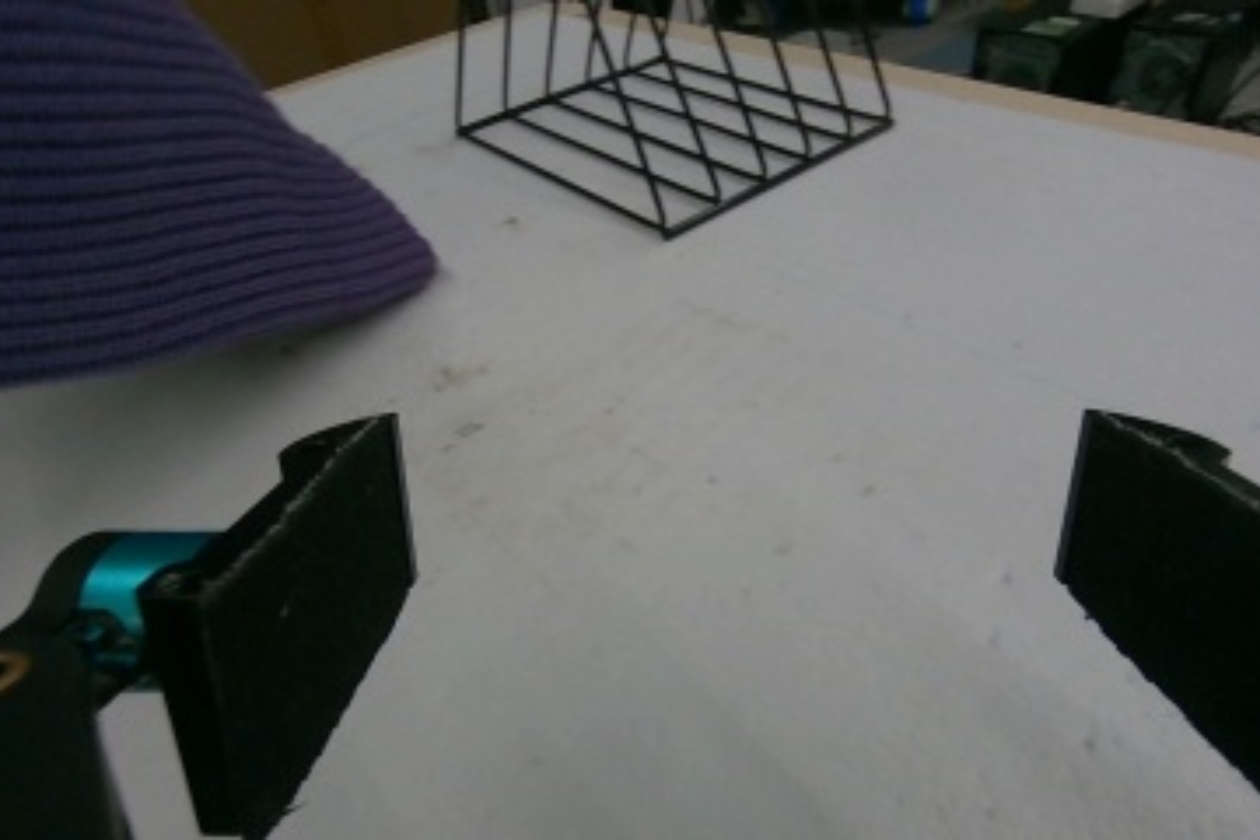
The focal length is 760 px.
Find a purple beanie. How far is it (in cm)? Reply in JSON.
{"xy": [145, 229], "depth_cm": 21.9}
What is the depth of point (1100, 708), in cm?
16.4
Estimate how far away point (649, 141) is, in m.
0.414
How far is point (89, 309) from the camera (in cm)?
20.9
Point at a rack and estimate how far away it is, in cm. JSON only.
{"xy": [666, 124], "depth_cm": 42.9}
